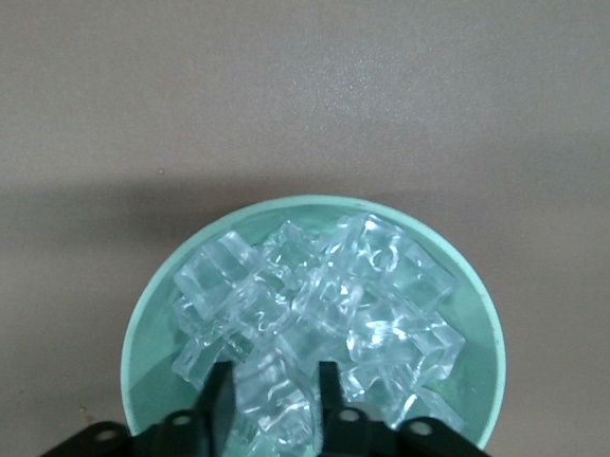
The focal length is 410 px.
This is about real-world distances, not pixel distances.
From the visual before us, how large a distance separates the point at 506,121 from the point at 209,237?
0.460 ft

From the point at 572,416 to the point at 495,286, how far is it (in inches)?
3.42

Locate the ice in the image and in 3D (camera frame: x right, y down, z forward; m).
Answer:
(321, 297), at (0.006, 0.027, 0.158)

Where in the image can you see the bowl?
[151, 329]

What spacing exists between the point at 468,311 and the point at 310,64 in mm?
118

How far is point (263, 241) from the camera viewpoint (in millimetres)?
157

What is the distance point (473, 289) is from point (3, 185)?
19.8 centimetres

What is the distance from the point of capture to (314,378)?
0.159 meters

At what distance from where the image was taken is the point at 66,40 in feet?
0.556

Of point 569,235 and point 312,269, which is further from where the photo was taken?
point 569,235

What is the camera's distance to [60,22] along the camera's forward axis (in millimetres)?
168

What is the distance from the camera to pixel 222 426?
13.7 cm

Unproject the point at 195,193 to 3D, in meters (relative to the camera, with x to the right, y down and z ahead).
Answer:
(-0.049, -0.016, 0.183)

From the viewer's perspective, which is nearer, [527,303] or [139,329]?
[139,329]

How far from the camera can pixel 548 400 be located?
20.9 cm

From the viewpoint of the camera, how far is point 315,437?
0.158 m

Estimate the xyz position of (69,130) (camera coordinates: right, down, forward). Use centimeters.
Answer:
(-10.2, -4.2, 17.6)

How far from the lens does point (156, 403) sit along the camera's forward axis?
0.493 ft

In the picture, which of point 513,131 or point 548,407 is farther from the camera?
point 548,407
